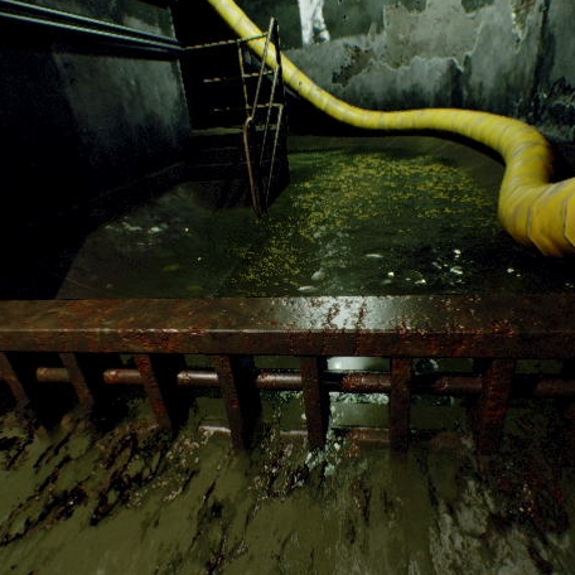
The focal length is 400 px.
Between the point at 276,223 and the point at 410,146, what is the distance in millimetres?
4448

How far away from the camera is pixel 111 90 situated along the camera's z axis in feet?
14.4

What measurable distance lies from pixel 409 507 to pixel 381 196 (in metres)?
4.99

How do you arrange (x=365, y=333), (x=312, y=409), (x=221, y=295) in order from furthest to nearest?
1. (x=221, y=295)
2. (x=312, y=409)
3. (x=365, y=333)

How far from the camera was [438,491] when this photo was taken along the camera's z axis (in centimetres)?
149

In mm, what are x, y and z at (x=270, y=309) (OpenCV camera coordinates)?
(-57, 81, 1407)

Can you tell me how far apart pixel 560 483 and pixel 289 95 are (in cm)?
1030

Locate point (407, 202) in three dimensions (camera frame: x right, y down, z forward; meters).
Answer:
(1.60, -1.11, 5.40)

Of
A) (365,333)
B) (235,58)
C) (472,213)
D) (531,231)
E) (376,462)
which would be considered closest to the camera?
(365,333)

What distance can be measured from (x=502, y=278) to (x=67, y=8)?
4.27 meters

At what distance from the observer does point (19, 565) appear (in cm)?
133

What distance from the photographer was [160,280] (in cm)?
333

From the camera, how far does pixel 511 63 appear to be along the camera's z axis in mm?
5792

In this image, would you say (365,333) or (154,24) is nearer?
(365,333)

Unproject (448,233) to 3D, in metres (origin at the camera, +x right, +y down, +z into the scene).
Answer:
(1.49, -0.48, 3.72)

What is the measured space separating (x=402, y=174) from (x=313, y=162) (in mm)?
2967

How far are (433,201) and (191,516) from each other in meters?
4.34

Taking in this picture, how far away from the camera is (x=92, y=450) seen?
1728mm

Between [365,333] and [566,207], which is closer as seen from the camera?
[365,333]

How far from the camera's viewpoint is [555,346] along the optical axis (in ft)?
3.67

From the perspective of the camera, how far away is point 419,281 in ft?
10.4

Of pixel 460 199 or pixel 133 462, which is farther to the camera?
pixel 460 199

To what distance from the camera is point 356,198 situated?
19.3 feet
